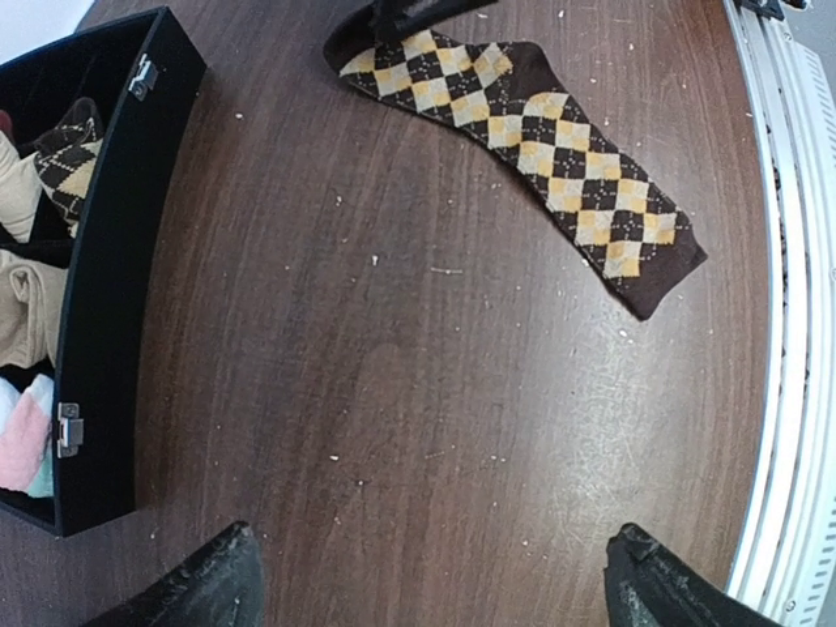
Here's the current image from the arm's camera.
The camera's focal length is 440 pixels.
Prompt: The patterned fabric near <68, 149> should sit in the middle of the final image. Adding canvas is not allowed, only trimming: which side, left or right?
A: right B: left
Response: A

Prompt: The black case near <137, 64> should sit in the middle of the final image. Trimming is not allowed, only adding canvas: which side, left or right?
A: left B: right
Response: A

